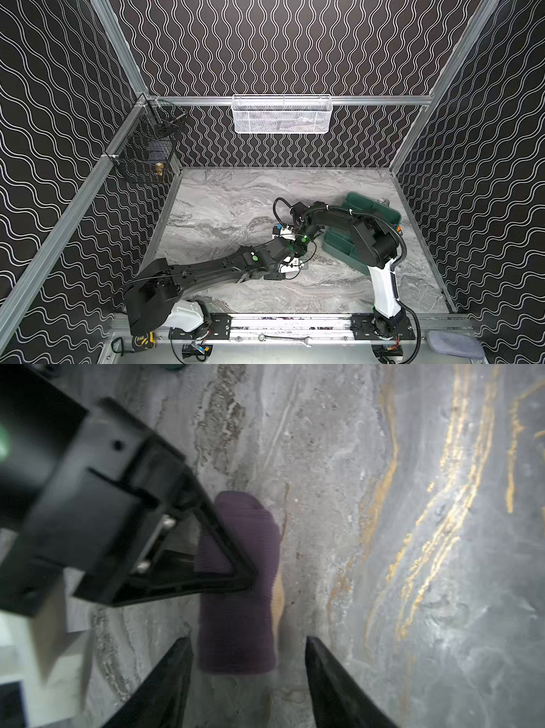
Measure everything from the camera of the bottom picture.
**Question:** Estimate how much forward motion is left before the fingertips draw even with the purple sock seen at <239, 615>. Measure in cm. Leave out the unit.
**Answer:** 3.3

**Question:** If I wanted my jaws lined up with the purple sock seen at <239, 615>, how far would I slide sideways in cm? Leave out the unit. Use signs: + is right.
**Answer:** -0.5

